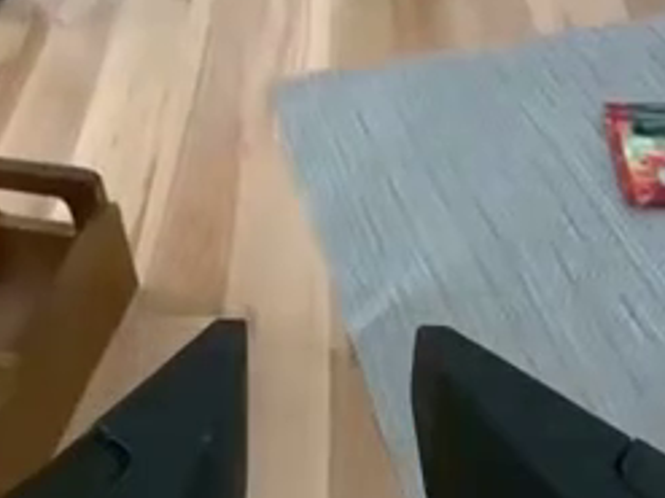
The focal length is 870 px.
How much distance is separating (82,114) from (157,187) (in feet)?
0.278

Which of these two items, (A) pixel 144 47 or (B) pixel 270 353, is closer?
(B) pixel 270 353

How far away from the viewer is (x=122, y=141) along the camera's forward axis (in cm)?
45.9

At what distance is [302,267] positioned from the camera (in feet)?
1.262

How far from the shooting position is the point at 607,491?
68mm

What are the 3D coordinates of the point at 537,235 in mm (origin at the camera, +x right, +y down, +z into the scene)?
(89, -6, 391)

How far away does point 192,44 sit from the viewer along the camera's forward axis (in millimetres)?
526

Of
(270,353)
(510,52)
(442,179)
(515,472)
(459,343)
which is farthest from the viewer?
(510,52)

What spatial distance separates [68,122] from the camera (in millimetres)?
473

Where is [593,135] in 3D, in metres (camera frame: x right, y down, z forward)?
(0.128, -0.056, 0.441)

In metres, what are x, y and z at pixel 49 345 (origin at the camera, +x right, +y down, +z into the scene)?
(-0.107, 0.037, 0.324)

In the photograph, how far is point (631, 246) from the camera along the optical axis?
38.4cm

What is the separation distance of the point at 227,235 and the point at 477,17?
0.756 feet

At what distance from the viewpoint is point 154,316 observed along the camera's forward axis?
0.369m

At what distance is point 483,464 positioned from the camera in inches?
3.31

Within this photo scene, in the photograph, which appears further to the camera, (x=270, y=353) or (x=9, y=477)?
(x=270, y=353)

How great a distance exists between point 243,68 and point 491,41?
0.144 m

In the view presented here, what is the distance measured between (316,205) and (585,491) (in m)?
0.349

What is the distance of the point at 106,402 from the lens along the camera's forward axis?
0.337 m

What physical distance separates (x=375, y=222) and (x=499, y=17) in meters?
0.196

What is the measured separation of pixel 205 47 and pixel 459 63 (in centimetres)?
15.2

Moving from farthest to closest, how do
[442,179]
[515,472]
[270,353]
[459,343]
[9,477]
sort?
1. [442,179]
2. [270,353]
3. [9,477]
4. [459,343]
5. [515,472]

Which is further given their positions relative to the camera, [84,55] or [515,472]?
[84,55]
